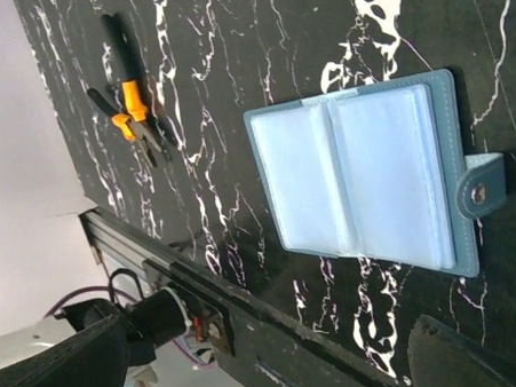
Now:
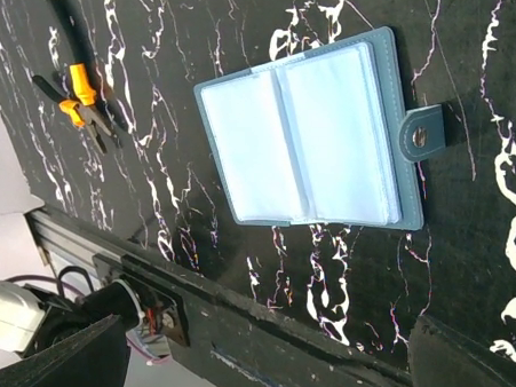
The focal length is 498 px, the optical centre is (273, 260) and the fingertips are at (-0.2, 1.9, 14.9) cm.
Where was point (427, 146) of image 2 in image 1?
[487, 202]
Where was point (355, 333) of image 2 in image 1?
[402, 367]
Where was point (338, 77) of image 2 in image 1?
[391, 117]
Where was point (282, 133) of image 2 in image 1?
[331, 166]
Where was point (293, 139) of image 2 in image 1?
[343, 173]
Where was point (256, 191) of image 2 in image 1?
[304, 220]
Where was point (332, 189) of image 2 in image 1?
[382, 227]
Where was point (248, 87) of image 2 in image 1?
[299, 119]
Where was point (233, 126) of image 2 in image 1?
[283, 154]
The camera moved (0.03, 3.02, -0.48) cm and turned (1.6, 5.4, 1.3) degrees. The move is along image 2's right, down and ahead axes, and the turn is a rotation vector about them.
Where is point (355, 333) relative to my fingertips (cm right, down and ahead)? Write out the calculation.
Match in image 1: (402, 367)
Lens distortion: small
Without the rotation = (402, 367) rotated by (-1.6, -5.4, -1.3) degrees = (356, 377)
Disparity in y = 377 − 333 = 44 px
Pixels from centre = 377 − 260 = 117 px
Depth = (focal length × move down − pixels from centre × move ahead) / disparity = (498 × 3.02 − 117 × (-0.48)) / 44 = (1503.96 − (-56.16)) / 44 = 1560.12 / 44 = 35.5 cm
Right of the camera = (x − centre x) × depth / focal length = (355 − 273) × 35.5 / 498 = 5.8 cm
Down from the camera = (y − centre y) × depth / focal length = (333 − 260) × 35.5 / 498 = 5.2 cm
Offset = (right, down, depth) − fingertips = (5.8, 5.2, 35.5) − (-0.2, 1.9, 14.9) = (6.0, 3.3, 20.6) cm
Is that point where the fingertips would close? no
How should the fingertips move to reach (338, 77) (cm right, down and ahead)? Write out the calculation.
Match in image 1: (391, 117)
Lens distortion: small
Without the rotation = (391, 117) rotated by (-1.6, -5.4, -1.3) degrees = (339, 132)
Disparity in y = 132 − 77 = 55 px
Pixels from centre = 132 − 260 = -128 px
Depth = (focal length × move down − pixels from centre × move ahead) / disparity = (498 × 3.02 − (-128) × (-0.48)) / 55 = (1503.96 − 61.44) / 55 = 1442.52 / 55 = 26.2 cm
Right of the camera = (x − centre x) × depth / focal length = (338 − 273) × 26.2 / 498 = 3.4 cm
Down from the camera = (y − centre y) × depth / focal length = (77 − 260) × 26.2 / 498 = -9.6 cm
Offset = (right, down, depth) − fingertips = (3.4, -9.6, 26.2) − (-0.2, 1.9, 14.9) = (3.6, -11.5, 11.3) cm
Is that point where the fingertips would close? no
